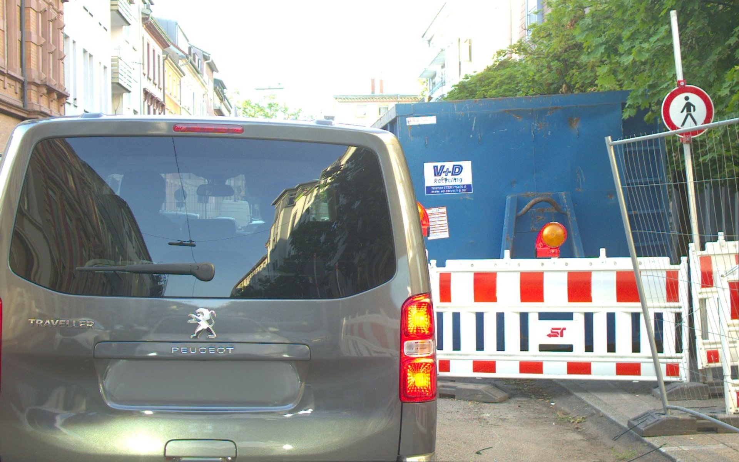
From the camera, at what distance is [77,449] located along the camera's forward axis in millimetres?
4736

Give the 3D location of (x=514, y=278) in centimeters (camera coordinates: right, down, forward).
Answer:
(122, 43, 1091)

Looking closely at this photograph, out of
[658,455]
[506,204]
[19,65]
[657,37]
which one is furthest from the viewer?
[19,65]

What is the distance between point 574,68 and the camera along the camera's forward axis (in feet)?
62.9

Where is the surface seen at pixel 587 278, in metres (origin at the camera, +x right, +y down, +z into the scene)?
(1.79, 0.42, 10.71)

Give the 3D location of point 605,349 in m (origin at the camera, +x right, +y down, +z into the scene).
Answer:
(2.25, 1.15, 12.46)

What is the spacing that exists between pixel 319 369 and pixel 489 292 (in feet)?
20.6

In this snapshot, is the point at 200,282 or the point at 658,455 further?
the point at 658,455

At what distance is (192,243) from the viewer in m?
4.84

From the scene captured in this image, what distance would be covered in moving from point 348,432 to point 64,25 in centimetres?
3423

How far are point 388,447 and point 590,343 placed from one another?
25.6ft

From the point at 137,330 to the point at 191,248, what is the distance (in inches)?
14.3

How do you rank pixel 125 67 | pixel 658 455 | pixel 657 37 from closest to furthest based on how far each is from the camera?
pixel 658 455
pixel 657 37
pixel 125 67

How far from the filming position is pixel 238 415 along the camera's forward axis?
480 cm

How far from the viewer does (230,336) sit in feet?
15.7

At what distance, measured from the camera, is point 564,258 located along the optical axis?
12300mm

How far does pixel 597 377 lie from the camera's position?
10.6 m

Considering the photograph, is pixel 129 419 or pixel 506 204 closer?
pixel 129 419

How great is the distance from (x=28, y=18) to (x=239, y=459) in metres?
30.2

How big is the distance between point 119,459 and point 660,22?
7985 mm

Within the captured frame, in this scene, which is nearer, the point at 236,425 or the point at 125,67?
the point at 236,425

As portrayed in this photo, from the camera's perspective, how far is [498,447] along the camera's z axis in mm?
8785

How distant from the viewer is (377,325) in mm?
4888
